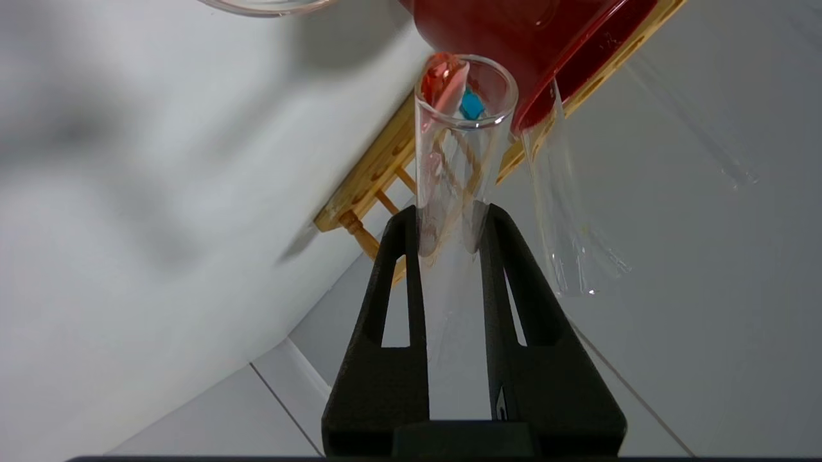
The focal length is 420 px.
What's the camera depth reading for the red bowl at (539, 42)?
14 cm.
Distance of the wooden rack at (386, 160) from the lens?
33 cm.
